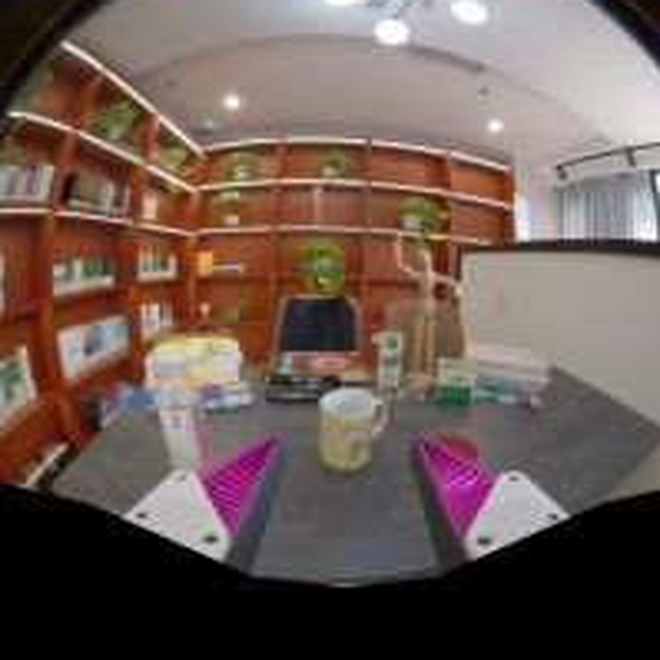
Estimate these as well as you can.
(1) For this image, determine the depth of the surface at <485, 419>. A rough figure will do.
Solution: approx. 0.5 metres
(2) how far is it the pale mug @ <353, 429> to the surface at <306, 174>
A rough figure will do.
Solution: approx. 2.7 metres
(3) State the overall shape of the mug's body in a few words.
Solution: Roughly cylindrical
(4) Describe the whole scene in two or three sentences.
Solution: A gripper with magenta ridged pads reaches over a dark grey table holding a striped mug, a clear bottle, stacks of books, small boxes and a wooden mannequin. Behind the table are chairs and reddish-brown wooden shelves with books and green potted plants. The white ceiling has several lights, and a curtain hangs at the right.
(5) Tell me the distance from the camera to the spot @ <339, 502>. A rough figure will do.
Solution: approx. 0.3 metres
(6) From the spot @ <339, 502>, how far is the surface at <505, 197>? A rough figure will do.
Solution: approx. 3.3 metres
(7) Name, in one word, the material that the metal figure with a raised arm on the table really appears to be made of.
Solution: Wood
